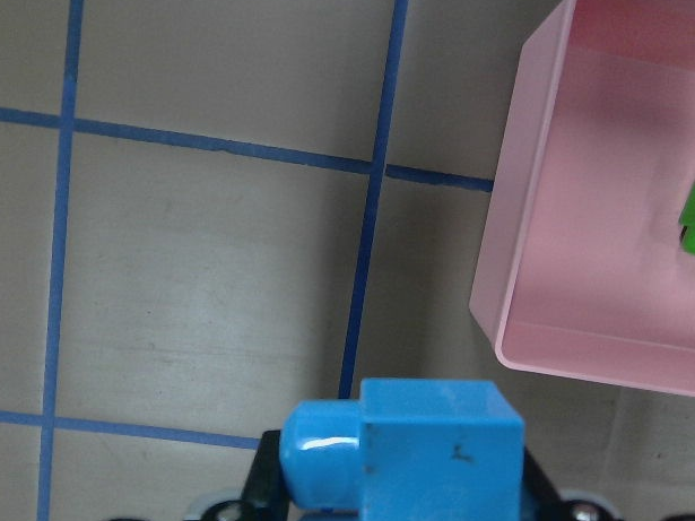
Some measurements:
From the viewpoint of this photo, the spot at (590, 283) is 43 cm away.
From the look of it, the spot at (639, 60) is 41 cm from the camera.
From where the picture was taken, the spot at (307, 437) is about 13 cm away.
The spot at (307, 437) lies at a distance from the spot at (590, 283) of about 37 cm.
Relative to the camera, the spot at (557, 114) sits at a depth of 41 cm.
